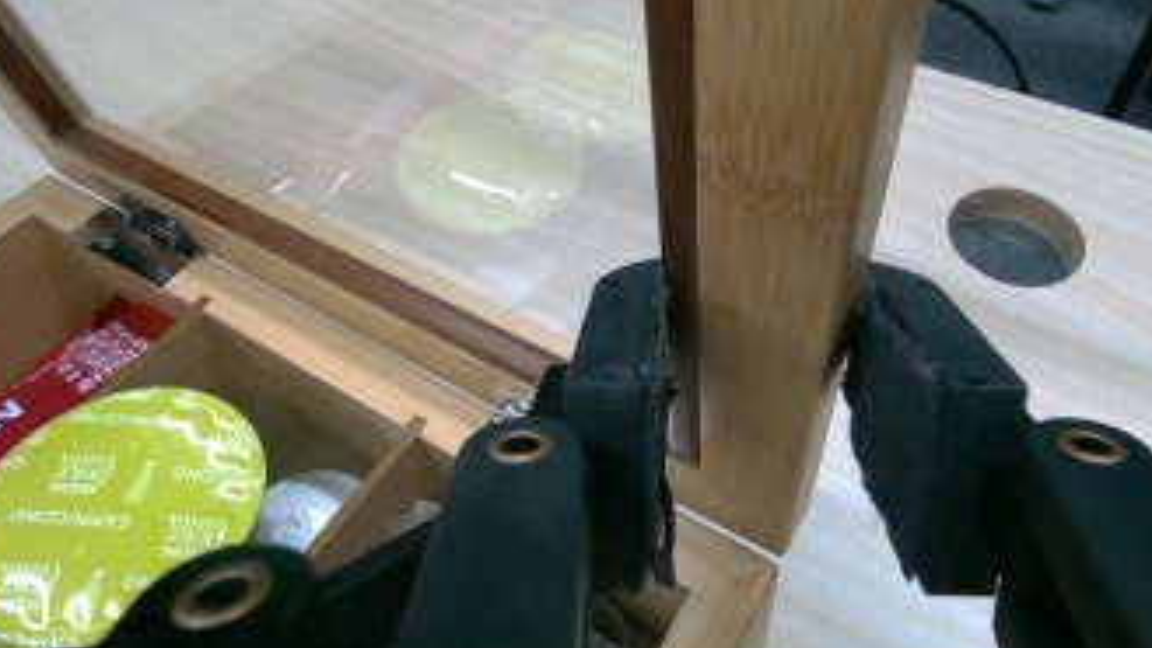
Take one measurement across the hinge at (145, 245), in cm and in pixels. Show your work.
Real span ≈ 1.5 cm
Opposite edges: (134, 269), (160, 215)
Apparent span = √((160 - 134)² + (269 - 215)²) = 60 px
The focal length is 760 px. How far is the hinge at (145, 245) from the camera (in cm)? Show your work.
Distance = focal length · real span / apparent span = 760 · 1.5 / 60 = 19.0 cm
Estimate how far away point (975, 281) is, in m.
0.275
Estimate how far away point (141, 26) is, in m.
0.396
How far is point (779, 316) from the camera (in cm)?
8.6
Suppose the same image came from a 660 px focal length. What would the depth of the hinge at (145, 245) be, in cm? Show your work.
Distance = focal length · real span / apparent span = 660 · 1.5 / 60 = 16.5 cm
